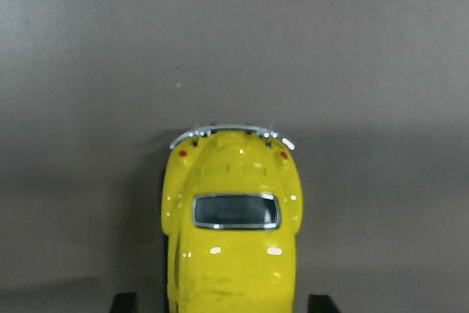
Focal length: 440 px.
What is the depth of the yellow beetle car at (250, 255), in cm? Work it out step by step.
Real span ≈ 4.0 cm
Opposite edges: (167, 255), (295, 255)
Span in the image = 295 - 167 = 128 px
Depth = focal length × real span / span in the image = 440 × 4.0 / 128 = 13.8 cm
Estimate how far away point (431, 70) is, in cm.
17.5
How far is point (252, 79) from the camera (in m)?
0.173
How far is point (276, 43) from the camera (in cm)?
16.9
